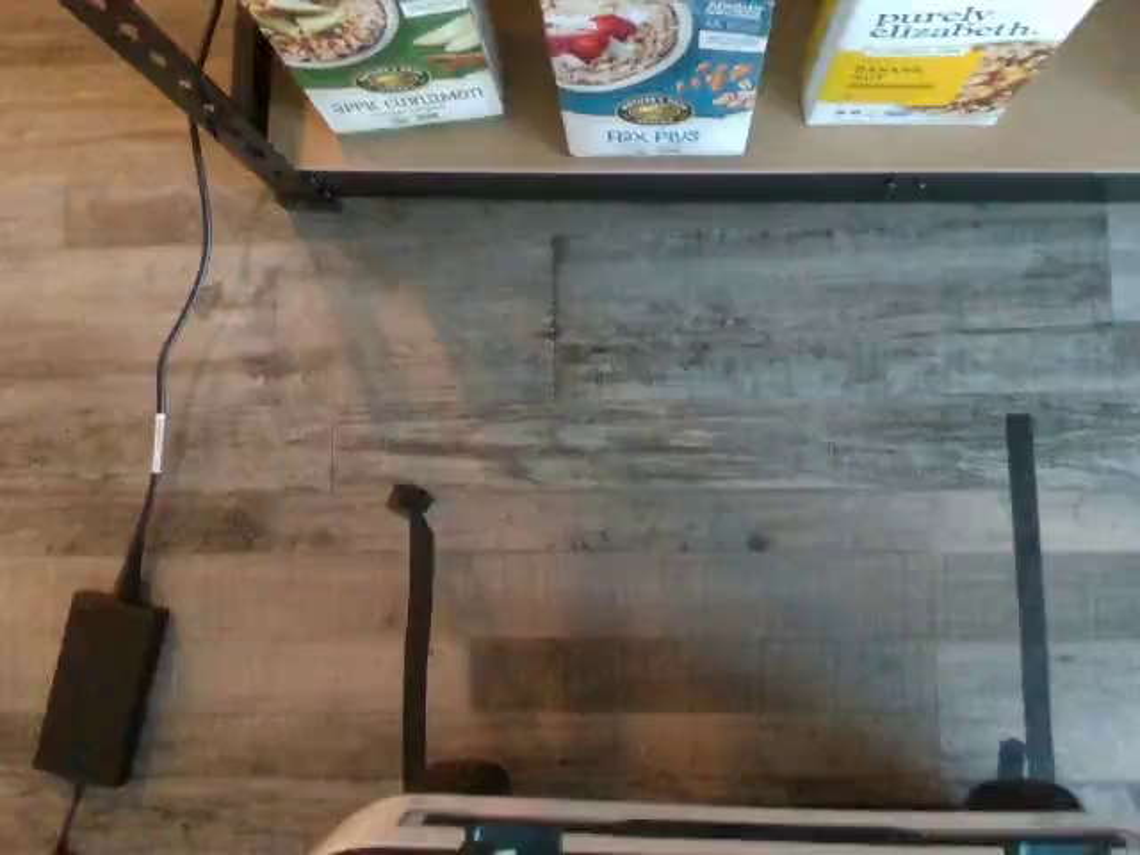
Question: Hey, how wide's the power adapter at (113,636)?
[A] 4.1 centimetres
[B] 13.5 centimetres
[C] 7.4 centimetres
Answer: [C] 7.4 centimetres

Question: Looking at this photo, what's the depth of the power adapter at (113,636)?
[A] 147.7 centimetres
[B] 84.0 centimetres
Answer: [B] 84.0 centimetres

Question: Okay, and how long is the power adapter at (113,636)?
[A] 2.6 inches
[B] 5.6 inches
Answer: [B] 5.6 inches

